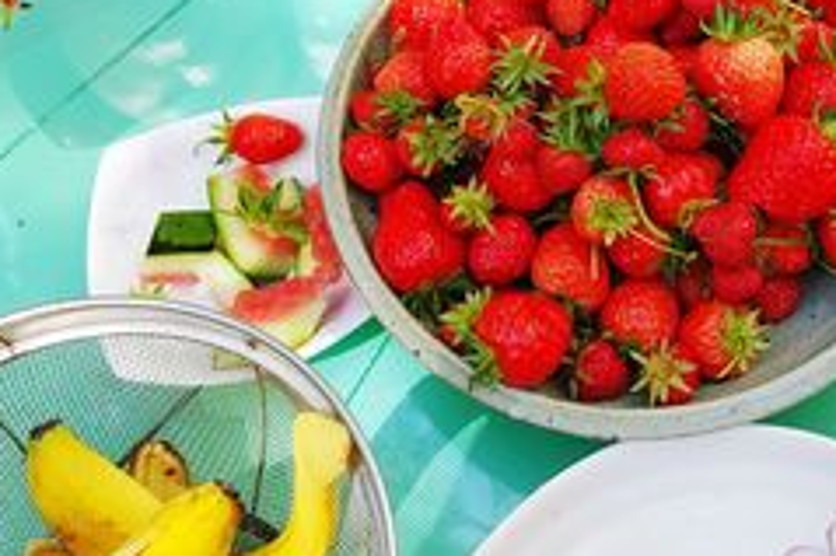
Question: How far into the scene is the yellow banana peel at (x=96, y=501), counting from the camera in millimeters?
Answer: 991 mm

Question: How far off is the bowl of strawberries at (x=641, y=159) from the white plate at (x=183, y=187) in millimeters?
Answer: 266 mm

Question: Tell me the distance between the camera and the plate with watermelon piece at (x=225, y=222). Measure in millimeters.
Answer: 1125 mm

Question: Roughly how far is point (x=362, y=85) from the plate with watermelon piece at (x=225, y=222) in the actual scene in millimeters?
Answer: 99 mm

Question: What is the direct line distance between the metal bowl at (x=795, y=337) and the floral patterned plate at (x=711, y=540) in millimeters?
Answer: 99 mm

